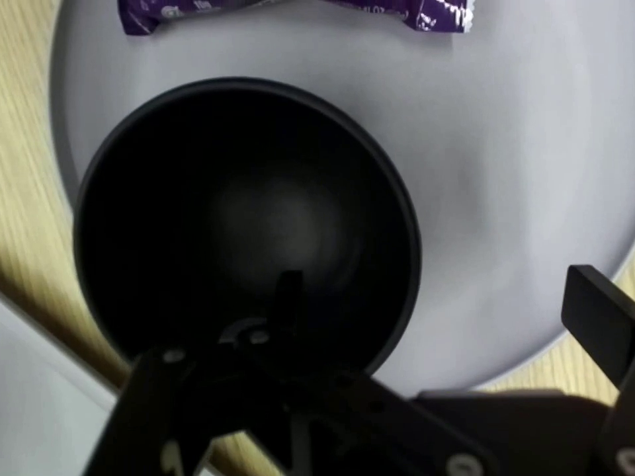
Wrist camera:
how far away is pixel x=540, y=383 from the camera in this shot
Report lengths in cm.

~23.0 cm.

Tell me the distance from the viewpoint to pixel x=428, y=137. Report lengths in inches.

~8.4 in.

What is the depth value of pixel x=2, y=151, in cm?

~23.6 cm.

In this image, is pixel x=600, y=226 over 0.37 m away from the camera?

Nope.

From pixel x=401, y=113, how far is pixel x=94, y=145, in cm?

~14.0 cm.

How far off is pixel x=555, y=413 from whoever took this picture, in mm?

~91 mm.

